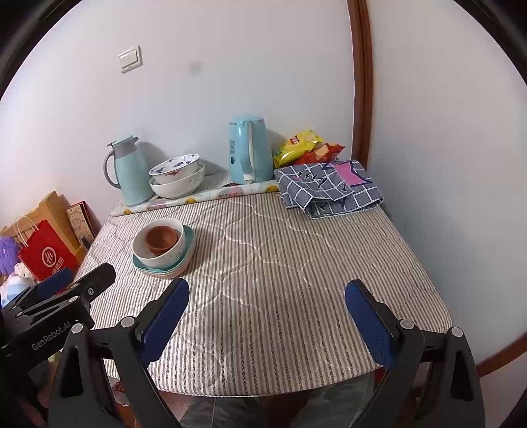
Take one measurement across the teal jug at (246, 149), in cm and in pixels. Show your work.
Actual size ≈ 12.3 cm
Edge pixels: (229, 152), (269, 146)
Size in the image = sqrt((269 - 229)^2 + (152 - 146)^2) = 40 px
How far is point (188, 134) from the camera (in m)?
0.638
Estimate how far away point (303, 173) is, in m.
0.554
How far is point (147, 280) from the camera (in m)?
0.381
